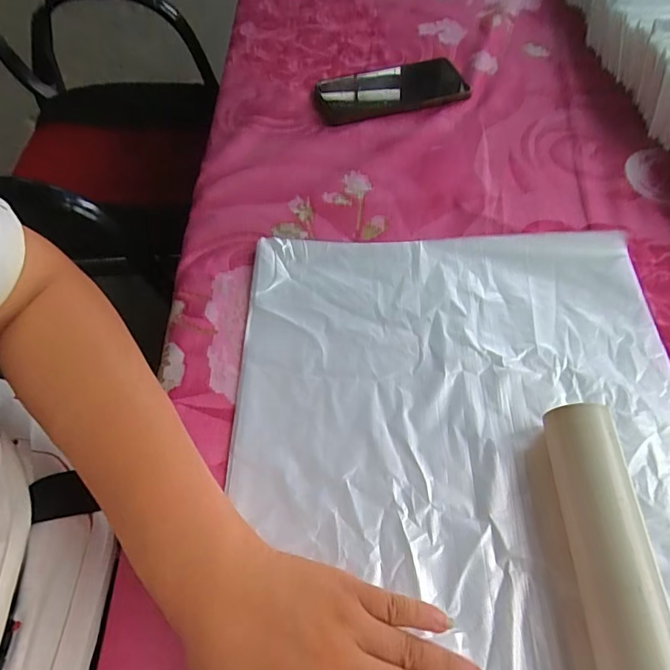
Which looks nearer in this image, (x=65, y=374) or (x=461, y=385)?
(x=65, y=374)

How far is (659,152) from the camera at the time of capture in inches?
17.49

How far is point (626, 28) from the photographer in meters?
0.478

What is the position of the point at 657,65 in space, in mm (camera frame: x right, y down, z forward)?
(313, -261, 441)

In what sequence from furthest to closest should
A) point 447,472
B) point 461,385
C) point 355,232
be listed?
point 355,232 > point 461,385 > point 447,472

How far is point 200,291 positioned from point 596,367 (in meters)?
0.312

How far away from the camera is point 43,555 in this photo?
25.9 centimetres

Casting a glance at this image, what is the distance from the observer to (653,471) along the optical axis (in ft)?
0.938

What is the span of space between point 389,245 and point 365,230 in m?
0.032

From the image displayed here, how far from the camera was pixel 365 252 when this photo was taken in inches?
15.36

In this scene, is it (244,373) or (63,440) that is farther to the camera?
(244,373)

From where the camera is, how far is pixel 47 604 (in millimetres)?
251

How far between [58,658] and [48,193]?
1.565 feet

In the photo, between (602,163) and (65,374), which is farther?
(602,163)

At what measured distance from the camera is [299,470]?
297 mm

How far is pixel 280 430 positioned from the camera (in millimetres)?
313

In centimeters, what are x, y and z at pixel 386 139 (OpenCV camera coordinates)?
(5.3, -19.9, 46.3)

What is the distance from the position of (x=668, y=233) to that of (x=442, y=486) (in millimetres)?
302

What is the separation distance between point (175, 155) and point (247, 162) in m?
0.458

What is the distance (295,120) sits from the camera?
0.492 m

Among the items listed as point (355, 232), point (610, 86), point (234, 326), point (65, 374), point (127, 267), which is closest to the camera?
point (65, 374)

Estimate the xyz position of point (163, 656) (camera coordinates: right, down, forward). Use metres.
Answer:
(-0.093, 0.175, 0.248)

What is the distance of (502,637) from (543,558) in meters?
0.049
